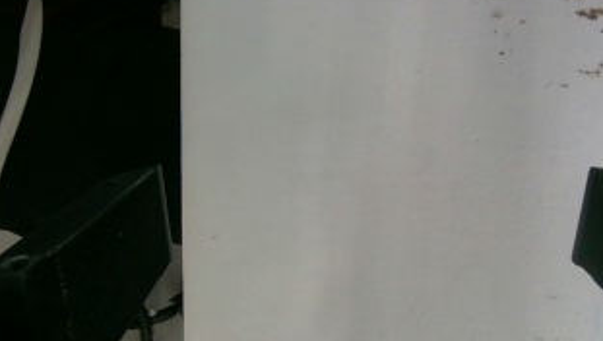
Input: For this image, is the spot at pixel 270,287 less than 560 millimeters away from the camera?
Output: yes
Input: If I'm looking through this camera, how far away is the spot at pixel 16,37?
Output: Around 31.3 centimeters.
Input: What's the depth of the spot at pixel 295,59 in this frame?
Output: I'd estimate 24.3 centimeters.
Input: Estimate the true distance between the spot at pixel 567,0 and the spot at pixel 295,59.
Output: About 15.9 centimeters.
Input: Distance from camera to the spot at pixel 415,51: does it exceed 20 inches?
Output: no
